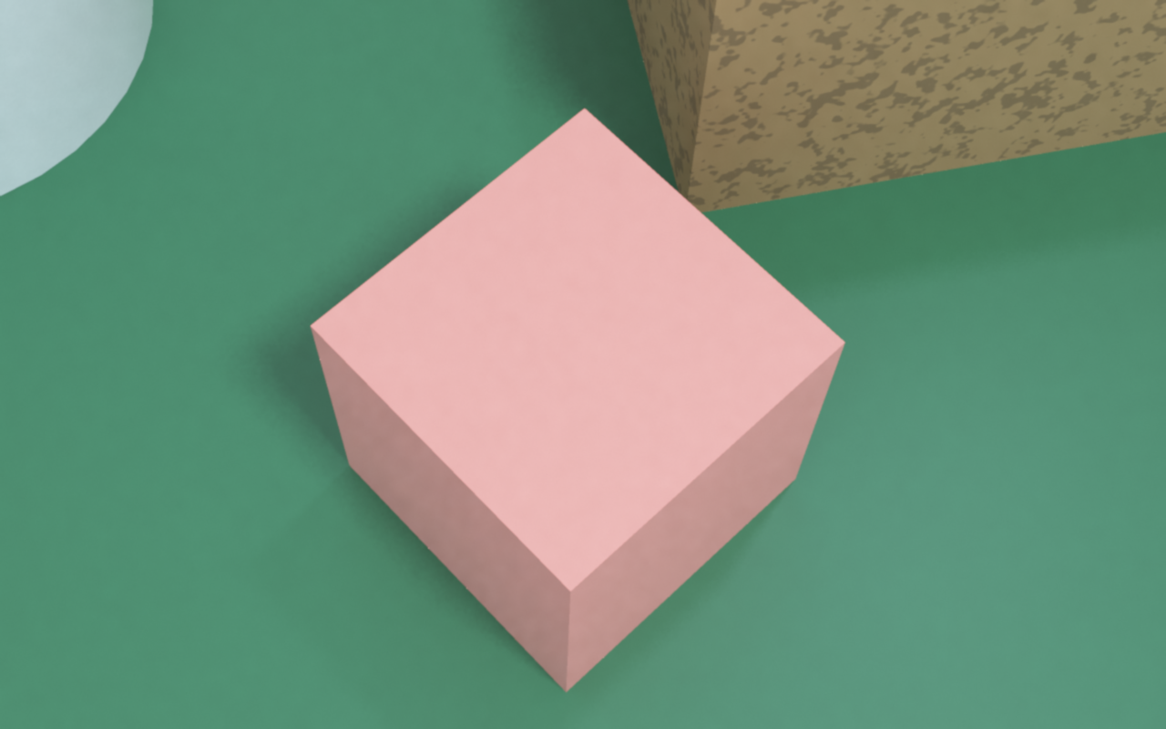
Need depth of the point at (x=639, y=305) from the camera. No need to be exact. Write numbers in words.
Answer: Two hundred thirty-one millimetres.
Please determine how far apart the point at (x=701, y=237) and the cube at (x=575, y=392) are. No need to be exact. Write numbers in words.
Answer: Twenty-nine millimetres.
Depth reading at the cube at (x=575, y=392)? No need to be exact. Write numbers in words.
Answer: Two hundred twenty-six millimetres.
